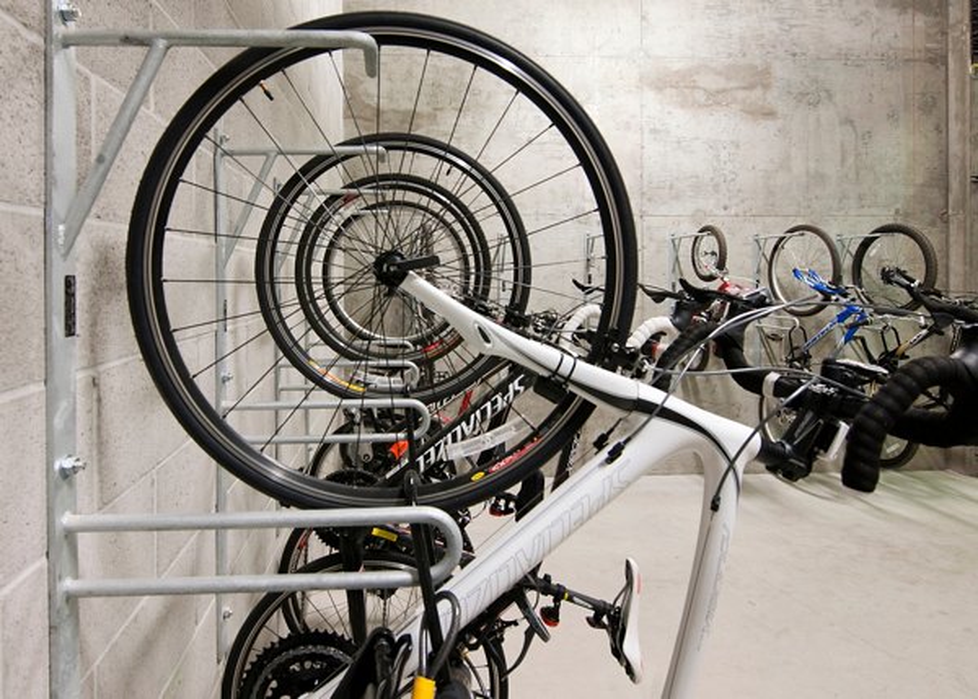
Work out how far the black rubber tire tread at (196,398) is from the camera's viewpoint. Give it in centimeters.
137 centimetres.
